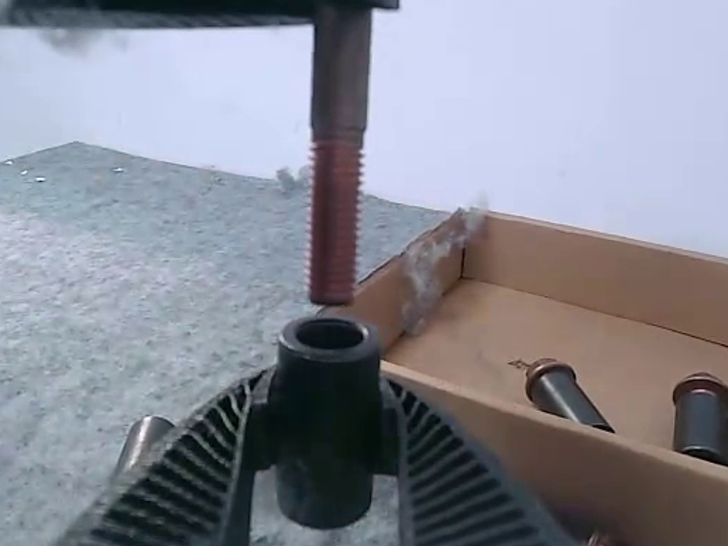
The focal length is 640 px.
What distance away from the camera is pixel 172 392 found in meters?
0.299

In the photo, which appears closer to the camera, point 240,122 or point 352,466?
point 352,466

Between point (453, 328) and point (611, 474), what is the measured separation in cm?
14.3

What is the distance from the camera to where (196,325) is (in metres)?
0.351

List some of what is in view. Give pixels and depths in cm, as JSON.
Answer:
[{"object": "black sleeve", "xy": [323, 411], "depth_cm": 11.3}]

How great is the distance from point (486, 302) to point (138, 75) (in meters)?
0.422

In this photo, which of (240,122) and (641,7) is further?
(240,122)

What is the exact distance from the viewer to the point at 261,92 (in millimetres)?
538

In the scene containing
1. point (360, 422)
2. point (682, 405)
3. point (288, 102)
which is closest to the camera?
point (360, 422)

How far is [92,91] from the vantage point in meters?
0.636

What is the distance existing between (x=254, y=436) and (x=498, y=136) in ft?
1.249

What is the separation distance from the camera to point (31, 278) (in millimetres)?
409

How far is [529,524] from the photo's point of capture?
8.7 centimetres

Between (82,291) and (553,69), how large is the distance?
1.084 feet

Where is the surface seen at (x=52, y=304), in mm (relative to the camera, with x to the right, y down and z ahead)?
(-185, 18, 378)

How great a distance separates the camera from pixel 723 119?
0.382 m

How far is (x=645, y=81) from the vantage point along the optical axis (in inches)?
15.48

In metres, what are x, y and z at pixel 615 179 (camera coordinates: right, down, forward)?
(0.167, -0.062, 0.428)
